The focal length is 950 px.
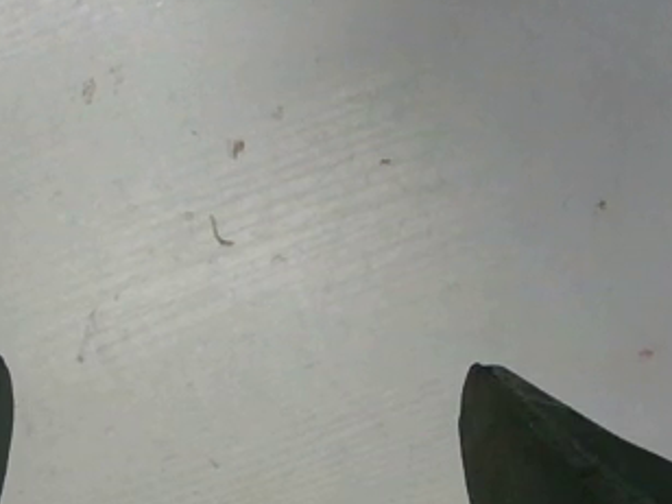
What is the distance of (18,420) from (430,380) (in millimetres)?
141

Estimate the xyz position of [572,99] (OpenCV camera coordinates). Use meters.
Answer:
(0.065, -0.042, 0.270)

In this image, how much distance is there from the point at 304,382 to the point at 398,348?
3.3 cm

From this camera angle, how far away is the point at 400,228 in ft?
0.94

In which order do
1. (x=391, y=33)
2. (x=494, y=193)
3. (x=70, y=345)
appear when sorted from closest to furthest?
(x=391, y=33) < (x=494, y=193) < (x=70, y=345)

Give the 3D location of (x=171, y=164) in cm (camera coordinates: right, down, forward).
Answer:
(-4.9, -2.6, 27.8)

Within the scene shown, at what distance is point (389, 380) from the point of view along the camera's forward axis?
0.31m

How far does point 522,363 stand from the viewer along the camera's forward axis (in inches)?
12.08

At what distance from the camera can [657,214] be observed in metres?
0.28

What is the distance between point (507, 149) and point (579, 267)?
45mm

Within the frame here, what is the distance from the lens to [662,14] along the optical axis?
26.0 centimetres

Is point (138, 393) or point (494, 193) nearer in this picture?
point (494, 193)

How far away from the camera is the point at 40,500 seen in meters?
0.33

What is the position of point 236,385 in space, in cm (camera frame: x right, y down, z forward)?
(-3.3, 4.4, 31.1)

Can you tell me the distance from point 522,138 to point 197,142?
3.66 inches

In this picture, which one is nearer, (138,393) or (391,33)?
(391,33)

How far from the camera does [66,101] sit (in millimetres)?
269

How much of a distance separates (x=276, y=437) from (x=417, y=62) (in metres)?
0.13

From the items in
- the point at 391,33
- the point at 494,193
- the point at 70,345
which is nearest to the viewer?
the point at 391,33

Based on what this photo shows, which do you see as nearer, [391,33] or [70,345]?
[391,33]

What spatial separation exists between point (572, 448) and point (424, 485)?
0.23m

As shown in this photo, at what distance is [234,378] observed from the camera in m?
0.31

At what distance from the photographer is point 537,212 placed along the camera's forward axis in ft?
0.93
